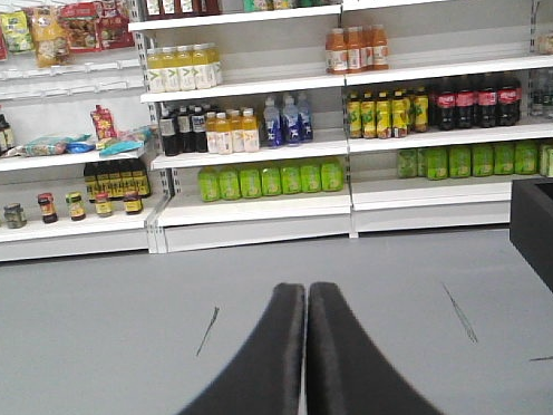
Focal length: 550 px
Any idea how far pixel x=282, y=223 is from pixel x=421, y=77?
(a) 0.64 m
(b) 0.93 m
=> (b)
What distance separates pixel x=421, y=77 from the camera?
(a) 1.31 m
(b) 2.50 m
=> (b)
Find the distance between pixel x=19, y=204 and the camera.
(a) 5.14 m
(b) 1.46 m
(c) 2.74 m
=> (c)
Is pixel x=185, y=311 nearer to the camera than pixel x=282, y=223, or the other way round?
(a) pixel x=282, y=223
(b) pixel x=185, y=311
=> (b)
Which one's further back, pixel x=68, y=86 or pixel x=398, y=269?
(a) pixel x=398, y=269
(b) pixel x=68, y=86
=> (b)
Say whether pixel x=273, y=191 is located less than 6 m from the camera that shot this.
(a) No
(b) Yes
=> (b)
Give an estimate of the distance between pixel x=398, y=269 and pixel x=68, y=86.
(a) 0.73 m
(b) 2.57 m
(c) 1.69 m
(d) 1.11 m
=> (c)
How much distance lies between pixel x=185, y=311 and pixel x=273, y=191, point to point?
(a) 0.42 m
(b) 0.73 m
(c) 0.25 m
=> (b)
